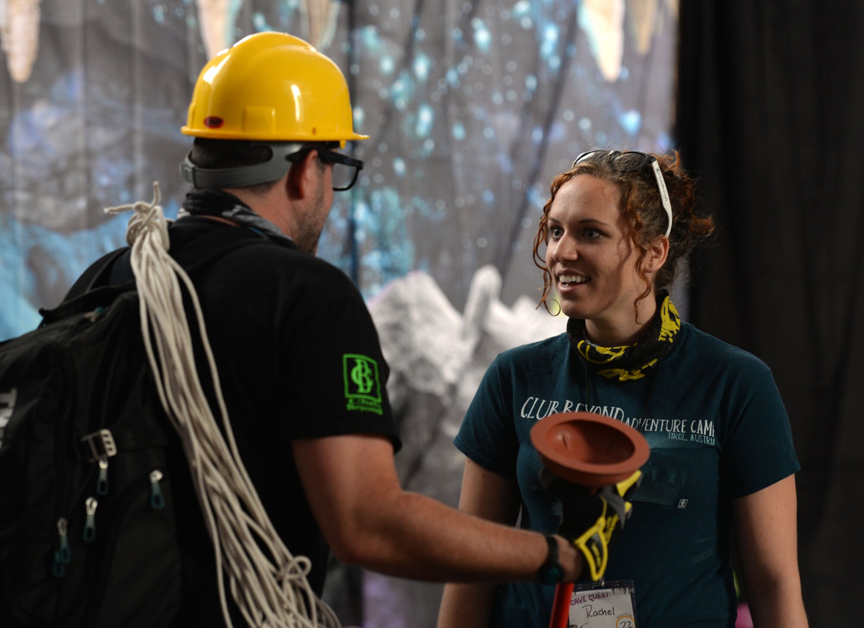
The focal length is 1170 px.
Query: How far is the yellow hard hat at (272, 94) from me, looking through this camera? Reply in plain English.
Result: About 1.66 m from the camera.
Query: Could you estimate how far the safety glasses at (635, 166) is from the camera? Reply in plain English.
Result: 1.94 m.
Query: is pixel (701, 431) behind pixel (334, 328) depth-wise
Write 1 for yes and 0 for no.
Result: 1
